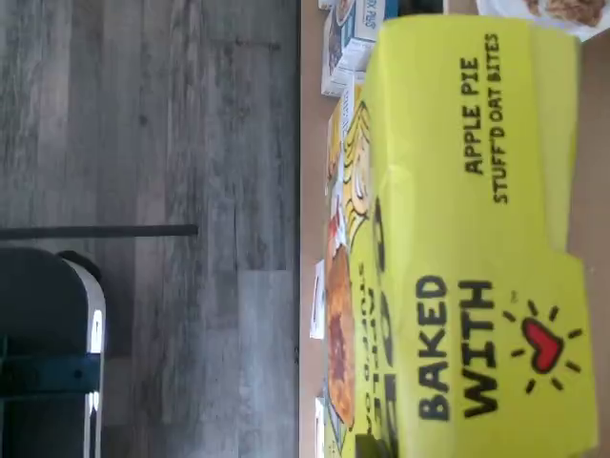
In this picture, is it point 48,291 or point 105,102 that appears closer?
point 48,291

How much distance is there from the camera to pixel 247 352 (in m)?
0.975

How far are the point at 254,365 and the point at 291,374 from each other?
0.214 feet

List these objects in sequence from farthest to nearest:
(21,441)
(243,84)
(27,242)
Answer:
1. (243,84)
2. (27,242)
3. (21,441)

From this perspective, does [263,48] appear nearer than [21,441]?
No

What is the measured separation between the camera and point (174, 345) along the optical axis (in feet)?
3.148

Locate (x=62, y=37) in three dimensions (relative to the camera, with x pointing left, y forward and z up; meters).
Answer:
(0.440, 1.016, 0.354)

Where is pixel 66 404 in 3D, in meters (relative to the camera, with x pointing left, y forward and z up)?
(0.261, 0.611, -0.173)

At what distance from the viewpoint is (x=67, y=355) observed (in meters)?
0.612

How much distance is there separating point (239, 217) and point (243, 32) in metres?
0.345

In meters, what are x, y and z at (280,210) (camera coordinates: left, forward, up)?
(0.058, 1.022, 0.052)

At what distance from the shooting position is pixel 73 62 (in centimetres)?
101.2

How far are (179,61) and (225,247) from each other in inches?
13.67

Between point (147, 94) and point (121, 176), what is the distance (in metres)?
0.153

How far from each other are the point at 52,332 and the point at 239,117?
0.546 meters

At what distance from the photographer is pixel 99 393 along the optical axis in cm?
66.2

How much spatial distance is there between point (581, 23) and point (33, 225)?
90.6 centimetres

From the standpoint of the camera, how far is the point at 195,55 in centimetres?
104.4

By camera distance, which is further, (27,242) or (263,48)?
(263,48)

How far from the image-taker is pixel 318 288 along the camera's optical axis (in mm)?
890

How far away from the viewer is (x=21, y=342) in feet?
2.007

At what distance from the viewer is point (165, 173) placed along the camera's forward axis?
39.49 inches

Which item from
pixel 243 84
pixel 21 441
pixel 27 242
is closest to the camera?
pixel 21 441
